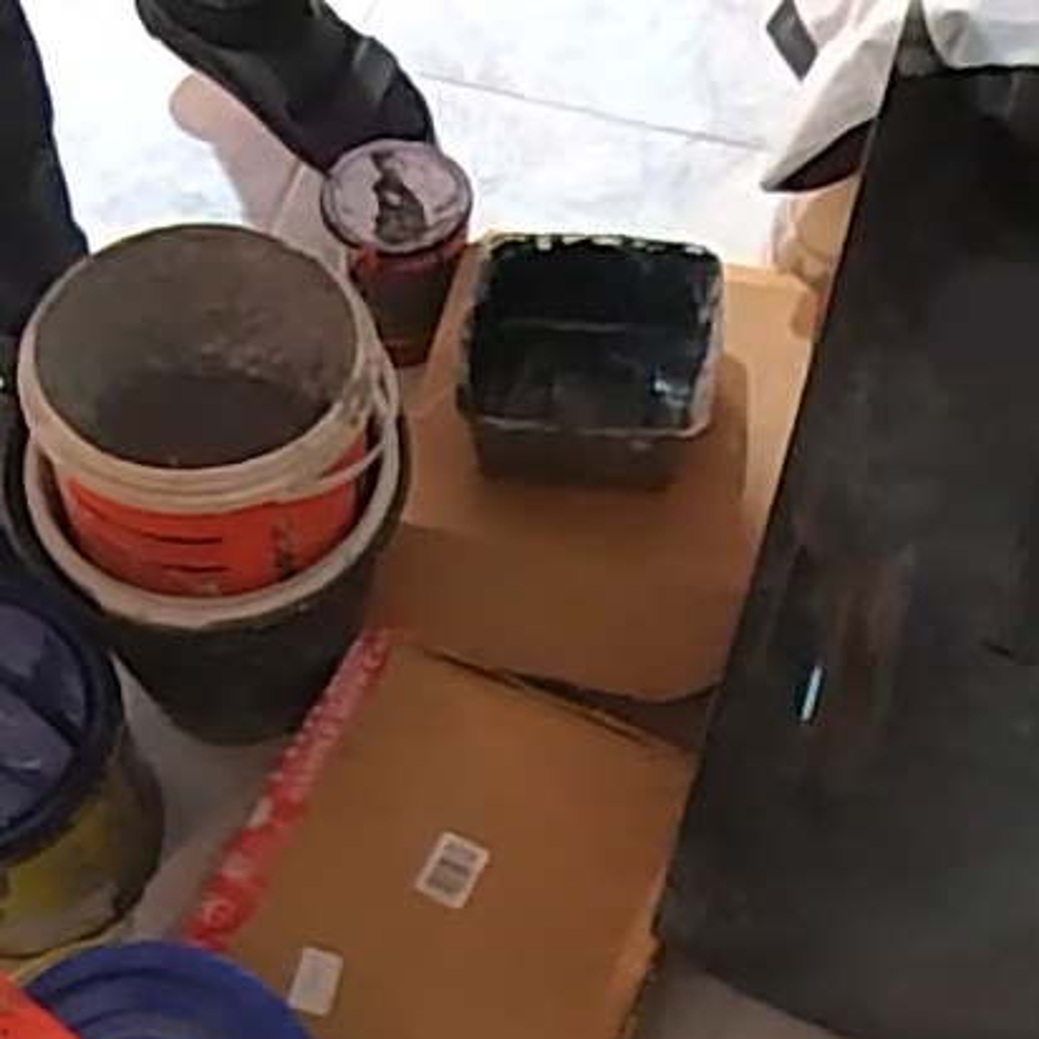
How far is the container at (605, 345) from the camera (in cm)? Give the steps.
Opposite edges: (458, 361), (717, 361)
Actual span ~ 17.6 cm
Span in the image = 717 - 458 = 259 px
Focal length ~ 1470 px
Depth = focal length * actual span / span in the image = 1470 * 17.6 / 259 = 99.9 cm
